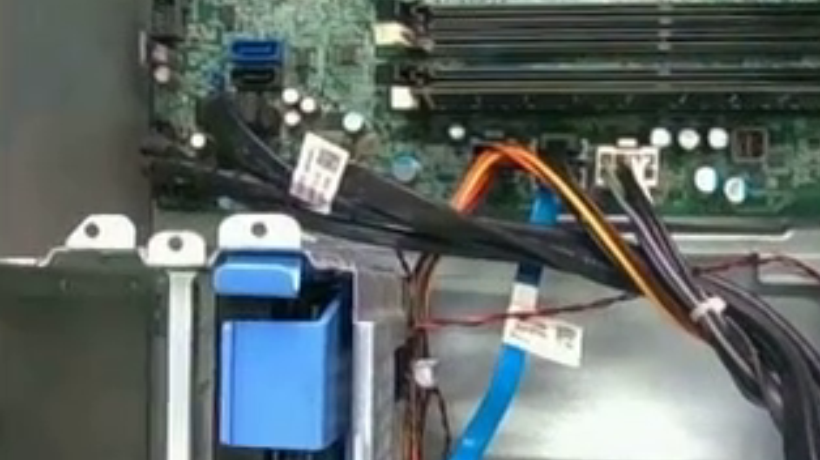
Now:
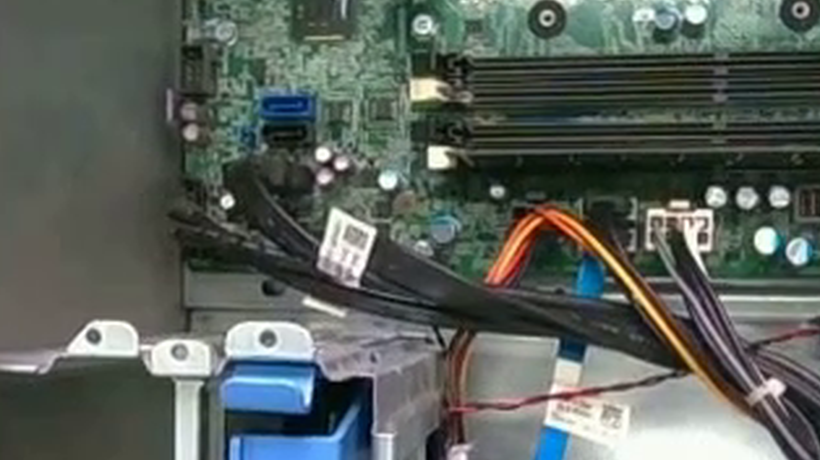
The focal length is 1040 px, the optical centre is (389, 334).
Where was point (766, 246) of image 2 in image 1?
[706, 185]
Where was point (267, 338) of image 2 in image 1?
[258, 229]
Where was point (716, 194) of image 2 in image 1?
[661, 135]
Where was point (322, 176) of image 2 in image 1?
[290, 117]
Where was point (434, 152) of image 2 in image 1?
[398, 93]
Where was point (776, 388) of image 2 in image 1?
[718, 304]
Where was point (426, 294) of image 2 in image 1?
[396, 216]
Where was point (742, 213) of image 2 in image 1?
[685, 154]
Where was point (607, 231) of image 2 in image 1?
[561, 165]
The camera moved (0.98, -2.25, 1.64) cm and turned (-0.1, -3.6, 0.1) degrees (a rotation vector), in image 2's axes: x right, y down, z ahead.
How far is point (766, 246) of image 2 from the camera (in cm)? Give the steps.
Same point in image 1: (706, 185)
Lens distortion: small
With the camera's turn undone = (706, 185) rotated by (0.1, 3.6, -0.1) degrees = (779, 179)
Shift in y = 179 - 246 = -67 px
Pixels from centre = 179 - 334 = -155 px
Depth = (focal length * move down - pixels from centre * move ahead) / shift = (1040 * (-2.25) - (-155) * 1.64) / (-67) = (-2340 - (-254.2)) / (-67) = -2085.8 / (-67) = 31.1 cm
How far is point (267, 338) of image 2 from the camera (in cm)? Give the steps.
Same point in image 1: (258, 229)
Lens distortion: small
With the camera's turn undone = (258, 229) rotated by (0.1, 3.6, -0.1) degrees = (324, 228)
Shift in y = 228 - 338 = -110 px
Pixels from centre = 228 - 334 = -106 px
Depth = (focal length * move down - pixels from centre * move ahead) / shift = (1040 * (-2.25) - (-106) * 1.64) / (-110) = (-2340 - (-173.84)) / (-110) = -2166.16 / (-110) = 19.7 cm
